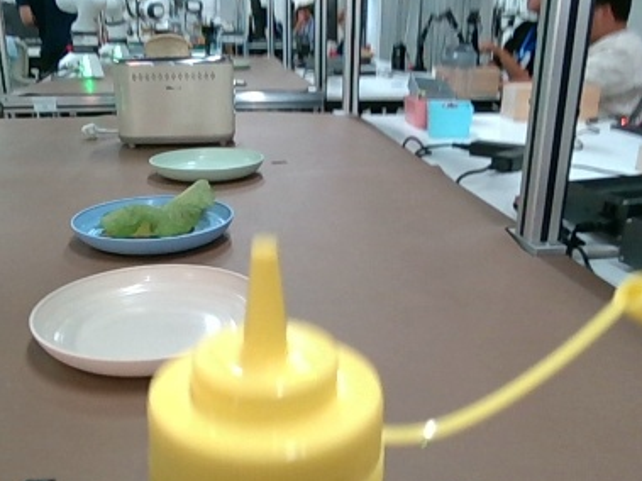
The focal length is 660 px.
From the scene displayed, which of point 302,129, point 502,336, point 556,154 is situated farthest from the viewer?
point 302,129

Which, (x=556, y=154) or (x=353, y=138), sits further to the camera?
(x=353, y=138)

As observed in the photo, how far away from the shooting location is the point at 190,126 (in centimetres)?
137.5

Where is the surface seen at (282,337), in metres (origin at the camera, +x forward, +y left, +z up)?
(0.153, 0.009, -0.023)

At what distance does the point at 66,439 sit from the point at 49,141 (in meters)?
1.17

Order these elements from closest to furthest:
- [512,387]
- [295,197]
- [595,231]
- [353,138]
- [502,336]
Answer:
1. [512,387]
2. [502,336]
3. [595,231]
4. [295,197]
5. [353,138]

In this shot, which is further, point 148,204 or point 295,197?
point 295,197

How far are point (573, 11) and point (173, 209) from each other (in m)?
0.50

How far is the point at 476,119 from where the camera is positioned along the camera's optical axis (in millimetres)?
1894

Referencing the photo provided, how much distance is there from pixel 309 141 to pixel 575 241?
0.78 metres

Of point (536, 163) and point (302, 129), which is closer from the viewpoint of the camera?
point (536, 163)

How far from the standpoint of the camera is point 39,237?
799 mm

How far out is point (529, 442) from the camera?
0.42 m

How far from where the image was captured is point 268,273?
0.516 feet

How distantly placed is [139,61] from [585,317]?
41.62 inches

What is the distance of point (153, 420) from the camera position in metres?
0.15

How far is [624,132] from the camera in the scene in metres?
1.71

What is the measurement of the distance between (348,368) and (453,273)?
55.8 centimetres

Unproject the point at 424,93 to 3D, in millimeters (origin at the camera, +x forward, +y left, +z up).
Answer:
(1700, -263, 374)

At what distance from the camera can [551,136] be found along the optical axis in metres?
0.75

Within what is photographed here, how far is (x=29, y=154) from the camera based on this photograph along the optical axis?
1.29 meters

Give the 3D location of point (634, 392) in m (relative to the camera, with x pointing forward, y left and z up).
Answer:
(0.481, -0.229, -0.111)

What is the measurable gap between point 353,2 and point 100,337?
1501 mm
